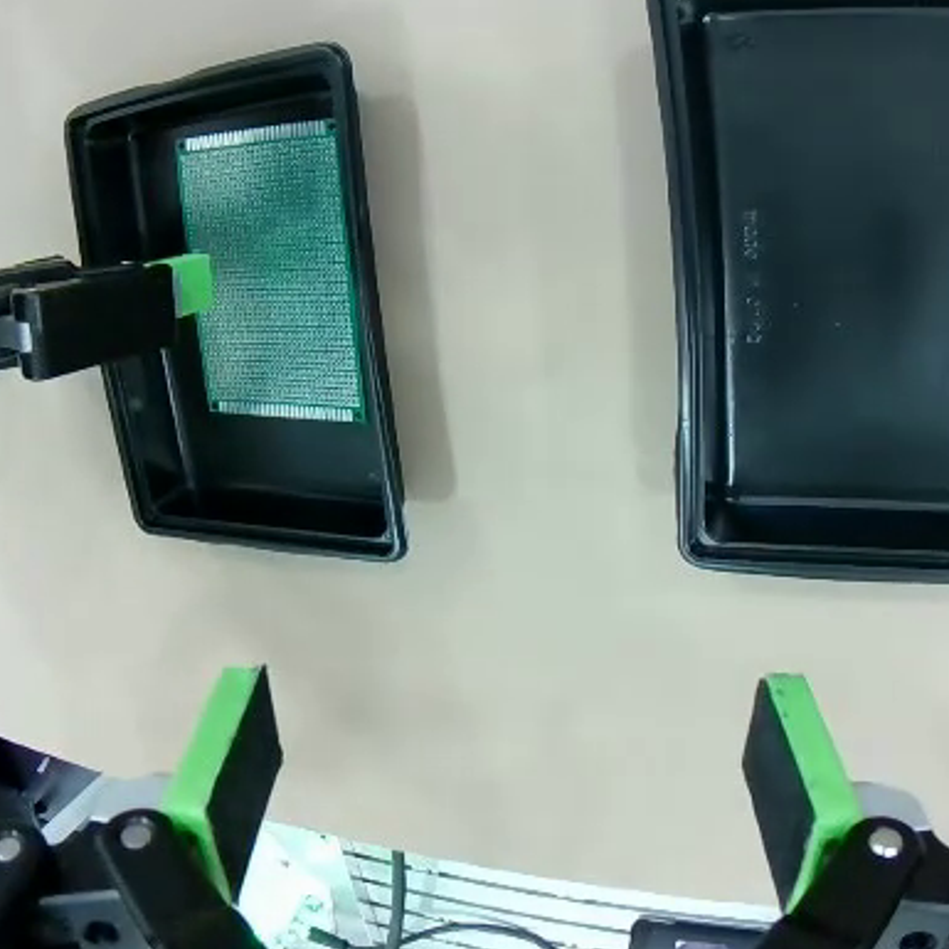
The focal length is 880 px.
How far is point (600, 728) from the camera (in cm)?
36.1
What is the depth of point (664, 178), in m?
0.277
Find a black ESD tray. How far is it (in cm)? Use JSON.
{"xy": [264, 504], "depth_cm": 37.2}
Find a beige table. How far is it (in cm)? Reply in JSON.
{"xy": [523, 200], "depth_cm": 29.6}
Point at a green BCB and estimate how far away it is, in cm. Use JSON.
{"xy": [289, 262], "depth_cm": 33.6}
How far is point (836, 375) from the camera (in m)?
0.275
